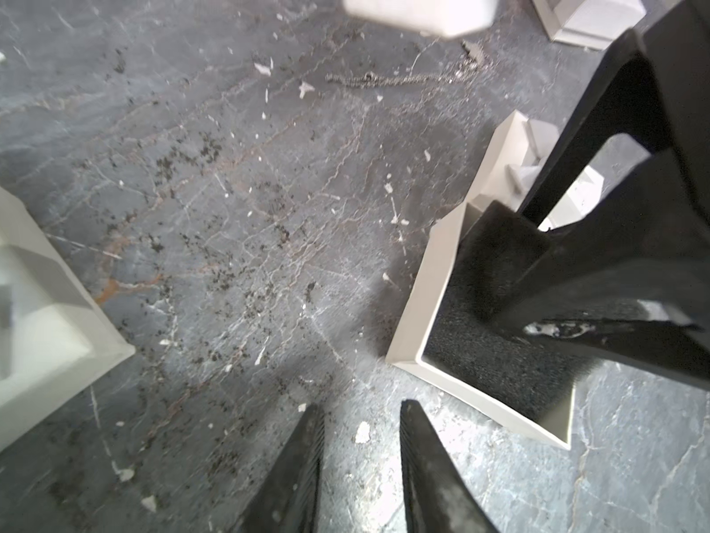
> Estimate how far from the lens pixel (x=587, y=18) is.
approximately 23.8 cm
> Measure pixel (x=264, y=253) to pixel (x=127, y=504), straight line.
approximately 9.4 cm
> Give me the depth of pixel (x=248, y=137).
approximately 15.3 cm
